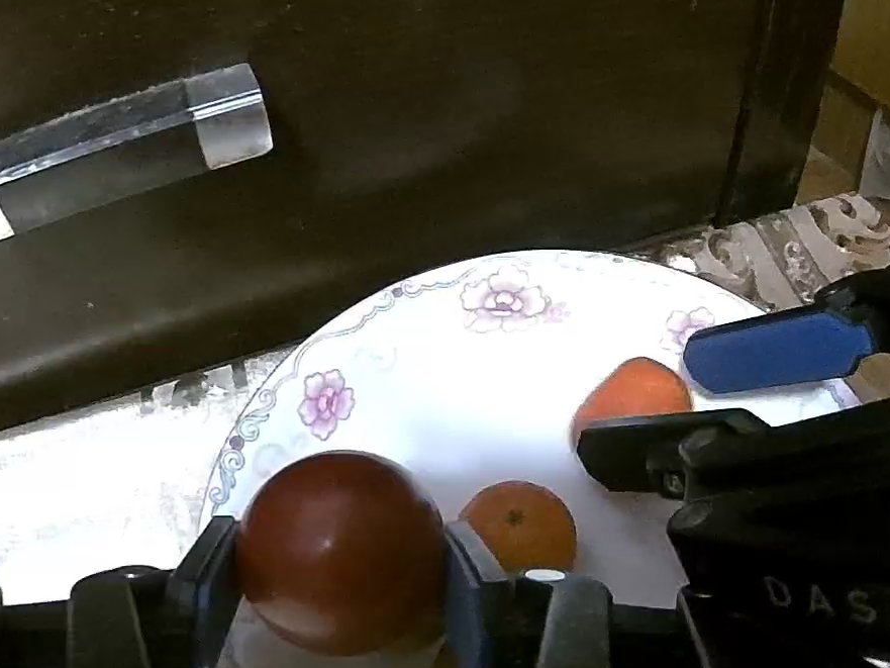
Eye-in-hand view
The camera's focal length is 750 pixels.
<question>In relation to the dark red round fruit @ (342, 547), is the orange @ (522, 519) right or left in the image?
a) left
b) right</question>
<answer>b</answer>
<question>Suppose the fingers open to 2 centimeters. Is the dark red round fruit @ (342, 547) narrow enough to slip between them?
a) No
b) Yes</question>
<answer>a</answer>
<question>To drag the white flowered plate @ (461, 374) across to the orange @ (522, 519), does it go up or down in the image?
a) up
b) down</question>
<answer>b</answer>
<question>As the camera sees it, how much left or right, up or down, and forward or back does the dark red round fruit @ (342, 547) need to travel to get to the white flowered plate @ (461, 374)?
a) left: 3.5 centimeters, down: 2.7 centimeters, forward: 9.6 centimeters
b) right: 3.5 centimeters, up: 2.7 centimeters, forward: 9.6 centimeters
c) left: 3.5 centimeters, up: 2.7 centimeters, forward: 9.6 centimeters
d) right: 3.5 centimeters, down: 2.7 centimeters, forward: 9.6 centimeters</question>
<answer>b</answer>
